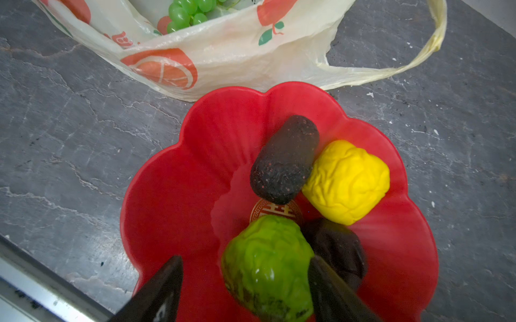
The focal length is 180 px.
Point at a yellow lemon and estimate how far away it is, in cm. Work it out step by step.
Position in the image: (346, 181)
Opposite edges: (322, 214), (368, 153)
Size in pixels = √((368 - 322)² + (214 - 153)²) = 76 px
True size ≈ 6.1 cm
Distance = focal length × true size / size in pixels = 180 × 6.1 / 76 = 14.4 cm
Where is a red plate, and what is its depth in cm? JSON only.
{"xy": [172, 195], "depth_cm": 14.9}
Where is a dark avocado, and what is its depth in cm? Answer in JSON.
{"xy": [285, 158], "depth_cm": 15.4}
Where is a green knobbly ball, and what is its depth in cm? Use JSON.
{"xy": [268, 267], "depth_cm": 10.8}
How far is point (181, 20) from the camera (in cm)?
20.5
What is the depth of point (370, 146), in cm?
18.6
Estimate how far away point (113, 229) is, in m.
0.165
